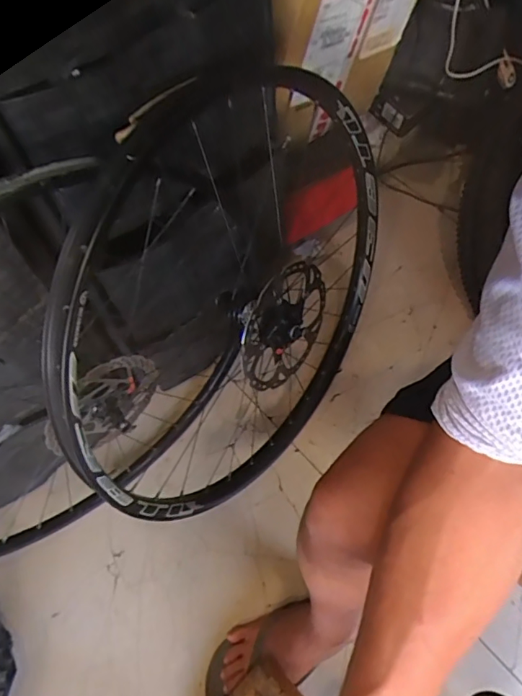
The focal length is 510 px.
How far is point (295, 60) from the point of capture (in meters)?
0.686

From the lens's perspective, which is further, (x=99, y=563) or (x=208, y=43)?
(x=99, y=563)

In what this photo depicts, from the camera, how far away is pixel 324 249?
1081 mm

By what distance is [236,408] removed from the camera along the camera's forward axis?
0.925 m

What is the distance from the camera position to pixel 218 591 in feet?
2.649

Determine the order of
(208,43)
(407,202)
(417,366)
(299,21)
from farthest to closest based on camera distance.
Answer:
(407,202) → (417,366) → (299,21) → (208,43)

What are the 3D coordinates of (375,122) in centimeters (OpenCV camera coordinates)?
(23.1, -45.3, 101.7)

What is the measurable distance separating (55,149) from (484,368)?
1.407ft

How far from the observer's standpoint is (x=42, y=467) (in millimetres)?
825

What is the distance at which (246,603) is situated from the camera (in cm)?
79.4

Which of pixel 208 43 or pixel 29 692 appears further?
pixel 29 692

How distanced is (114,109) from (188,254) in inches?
8.56

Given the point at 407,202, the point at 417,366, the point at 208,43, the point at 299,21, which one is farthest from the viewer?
the point at 407,202

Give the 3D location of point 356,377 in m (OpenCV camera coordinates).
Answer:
(0.180, 0.056, 0.951)

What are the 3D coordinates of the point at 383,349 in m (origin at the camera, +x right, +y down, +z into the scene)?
(0.237, 0.002, 0.975)

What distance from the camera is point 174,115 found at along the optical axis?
45.2 cm

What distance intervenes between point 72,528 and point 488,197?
90.5cm

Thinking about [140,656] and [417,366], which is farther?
[417,366]

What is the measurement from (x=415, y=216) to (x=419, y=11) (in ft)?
1.289

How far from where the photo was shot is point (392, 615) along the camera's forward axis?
307 millimetres

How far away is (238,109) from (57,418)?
1.240 feet

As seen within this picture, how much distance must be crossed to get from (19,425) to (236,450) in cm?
34.9

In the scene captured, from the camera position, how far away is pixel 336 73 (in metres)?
0.775
